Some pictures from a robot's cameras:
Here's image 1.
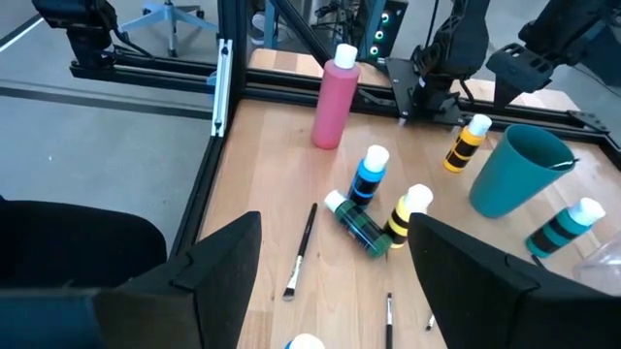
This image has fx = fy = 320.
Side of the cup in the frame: right.
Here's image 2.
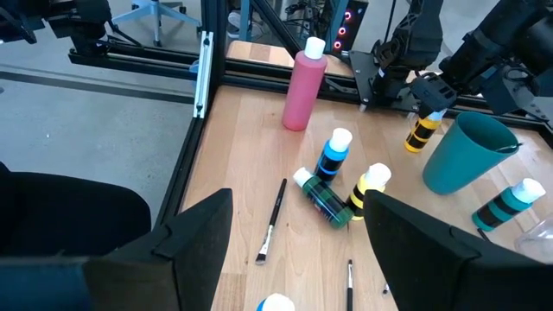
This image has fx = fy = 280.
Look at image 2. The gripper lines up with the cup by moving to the right.
